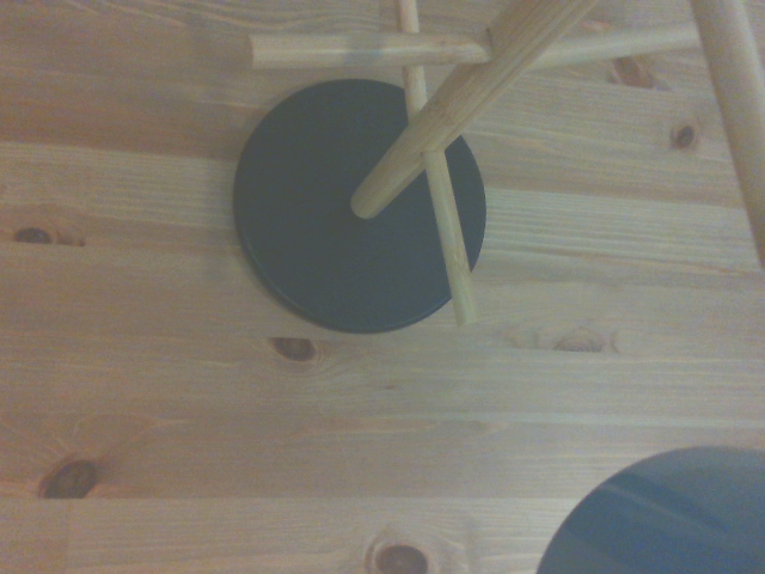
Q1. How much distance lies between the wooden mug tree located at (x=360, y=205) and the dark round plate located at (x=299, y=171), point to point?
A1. 4.4 centimetres

